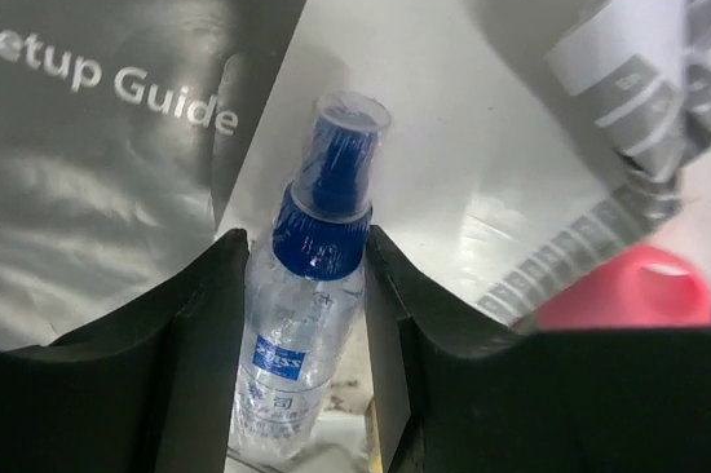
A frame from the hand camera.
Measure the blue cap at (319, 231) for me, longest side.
Roughly 4.6 centimeters
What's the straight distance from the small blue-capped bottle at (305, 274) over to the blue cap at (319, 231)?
Roughly 1.3 centimeters
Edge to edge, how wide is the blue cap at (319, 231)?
Roughly 1.7 centimeters
